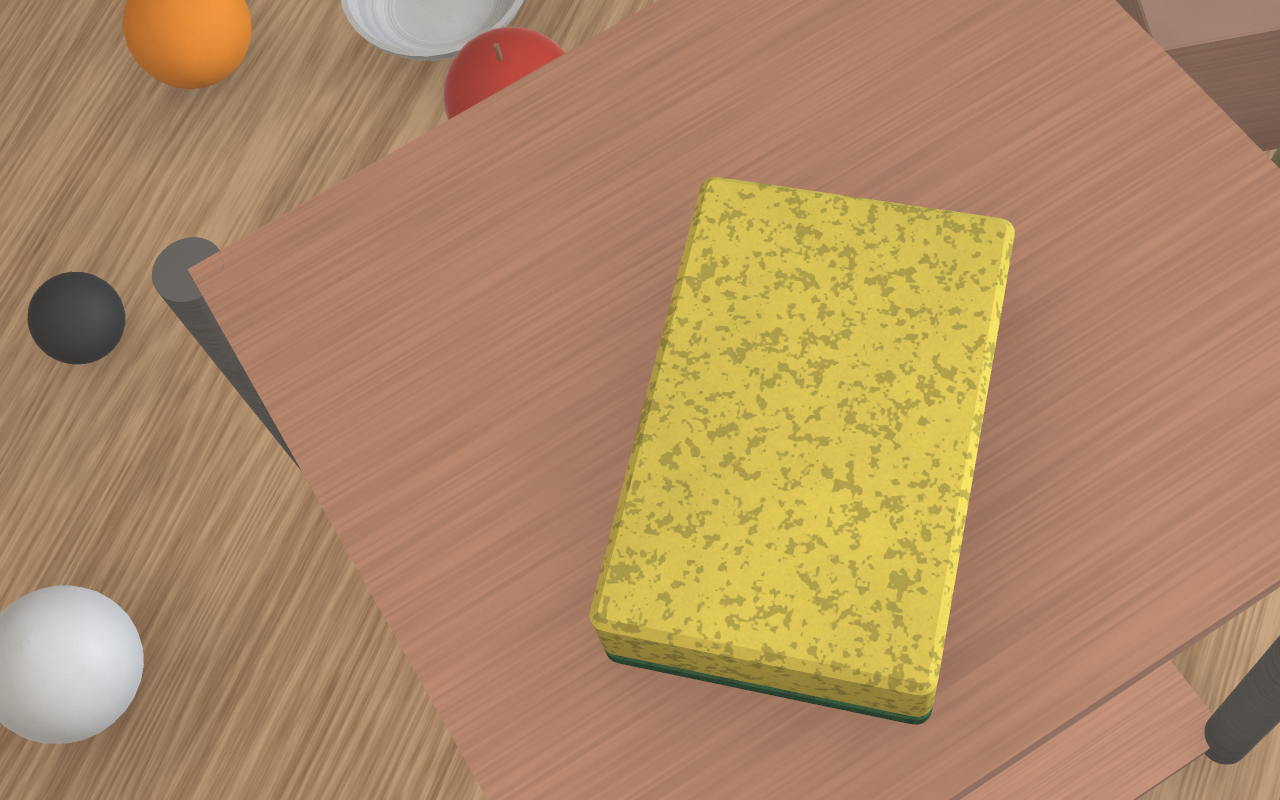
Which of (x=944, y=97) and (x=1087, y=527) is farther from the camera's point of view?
(x=944, y=97)

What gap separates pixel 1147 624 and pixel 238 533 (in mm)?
474

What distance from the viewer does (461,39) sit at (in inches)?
32.27

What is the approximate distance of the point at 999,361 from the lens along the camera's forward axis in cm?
37.8

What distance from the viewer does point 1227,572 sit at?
0.352 metres

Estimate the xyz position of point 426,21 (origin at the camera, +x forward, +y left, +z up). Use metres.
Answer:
(0.828, 0.108, 0.191)

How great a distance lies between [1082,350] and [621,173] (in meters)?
0.120

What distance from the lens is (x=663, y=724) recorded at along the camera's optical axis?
352 millimetres

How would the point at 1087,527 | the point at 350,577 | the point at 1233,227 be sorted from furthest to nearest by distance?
the point at 350,577
the point at 1233,227
the point at 1087,527

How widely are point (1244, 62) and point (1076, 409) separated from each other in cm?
37.2

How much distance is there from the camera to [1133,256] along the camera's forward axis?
1.264ft

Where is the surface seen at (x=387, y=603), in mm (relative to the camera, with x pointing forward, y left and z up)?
(371, 57, -46)

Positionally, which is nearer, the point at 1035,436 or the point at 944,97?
the point at 1035,436

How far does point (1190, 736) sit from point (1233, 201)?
31.1cm

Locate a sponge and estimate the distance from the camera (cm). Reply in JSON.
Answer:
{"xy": [807, 449], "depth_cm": 34.5}

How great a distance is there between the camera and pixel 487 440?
1.262ft

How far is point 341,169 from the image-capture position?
0.801m

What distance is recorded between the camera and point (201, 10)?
2.578ft
